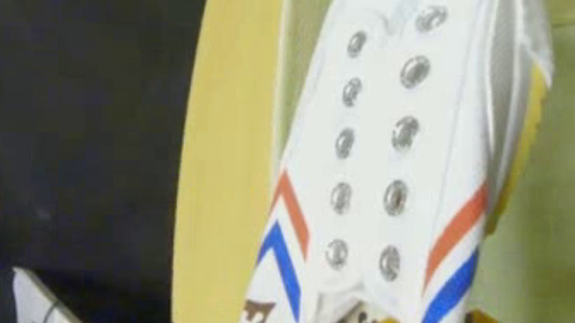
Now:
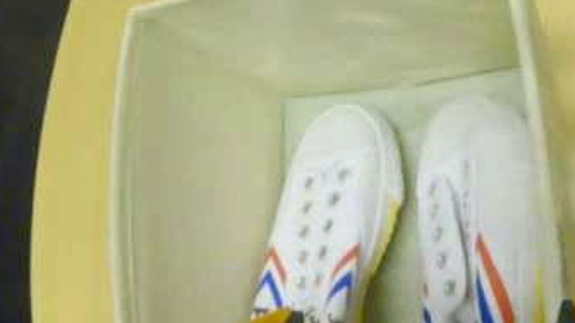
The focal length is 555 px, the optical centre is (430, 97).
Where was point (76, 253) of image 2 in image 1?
[228, 210]
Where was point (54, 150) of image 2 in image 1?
[205, 102]
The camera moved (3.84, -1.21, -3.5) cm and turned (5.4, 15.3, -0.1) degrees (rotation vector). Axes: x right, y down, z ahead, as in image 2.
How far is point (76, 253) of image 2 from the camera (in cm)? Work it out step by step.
Same point in image 1: (228, 210)
Lens distortion: too large to triangulate
Depth by eye ≈ 42.6 cm
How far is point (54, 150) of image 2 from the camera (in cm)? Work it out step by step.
Same point in image 1: (205, 102)
Lens distortion: too large to triangulate
Depth by eye ≈ 47.3 cm
